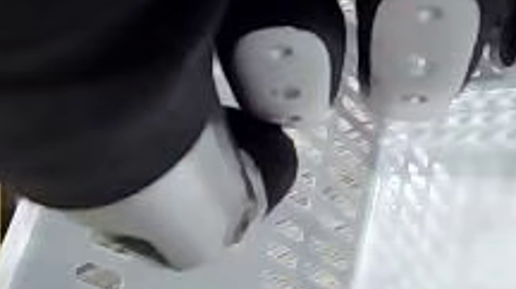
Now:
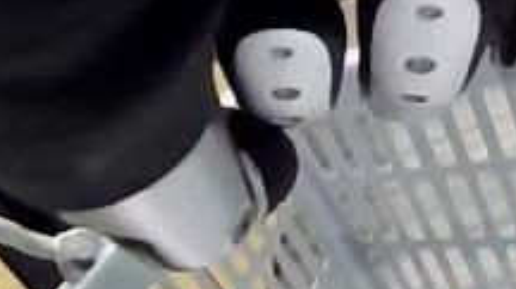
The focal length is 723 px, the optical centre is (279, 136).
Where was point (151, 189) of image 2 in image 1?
on the gripper
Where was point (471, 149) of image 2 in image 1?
out of view
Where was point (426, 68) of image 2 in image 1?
on the gripper
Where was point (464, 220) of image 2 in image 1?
hidden
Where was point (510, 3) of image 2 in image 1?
on the gripper
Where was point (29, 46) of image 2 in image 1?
on the gripper
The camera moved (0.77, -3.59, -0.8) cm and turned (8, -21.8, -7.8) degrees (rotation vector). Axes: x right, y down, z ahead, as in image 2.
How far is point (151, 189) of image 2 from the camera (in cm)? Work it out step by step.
Same point in image 1: it moves with the camera, so can't triangulate
Depth: about 8.6 cm
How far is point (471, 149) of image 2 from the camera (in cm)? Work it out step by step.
Same point in image 1: out of view, so can't triangulate
Depth: about 29.4 cm
